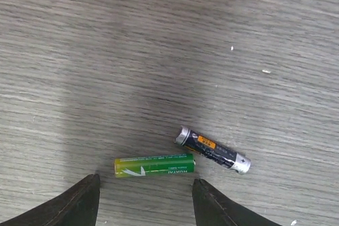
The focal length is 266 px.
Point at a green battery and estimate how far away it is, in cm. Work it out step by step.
Position in the image: (154, 166)
Endpoints: (114, 168), (194, 162)
Span in the image = sqrt((194 - 114)**2 + (168 - 162)**2) = 80 px
Real span ~ 4.2 cm
Depth = focal length * real span / span in the image = 266 * 4.2 / 80 = 14.0 cm
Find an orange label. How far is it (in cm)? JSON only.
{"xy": [205, 141], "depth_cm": 13.7}
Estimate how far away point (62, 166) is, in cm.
14.9
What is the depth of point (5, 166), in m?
0.149
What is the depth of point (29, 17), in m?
0.130
